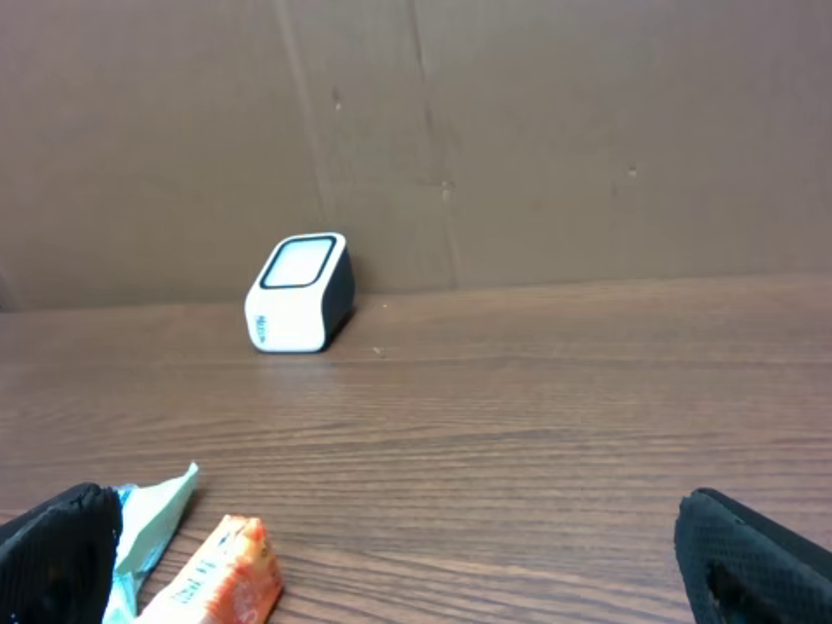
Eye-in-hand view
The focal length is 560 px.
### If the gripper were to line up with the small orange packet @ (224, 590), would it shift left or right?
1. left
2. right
1

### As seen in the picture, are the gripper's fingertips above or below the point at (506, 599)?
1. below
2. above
2

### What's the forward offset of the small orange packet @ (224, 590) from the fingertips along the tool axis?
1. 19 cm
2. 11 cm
2

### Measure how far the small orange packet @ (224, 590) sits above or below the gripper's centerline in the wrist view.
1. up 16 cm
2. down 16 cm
2

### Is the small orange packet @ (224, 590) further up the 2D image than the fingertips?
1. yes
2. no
2

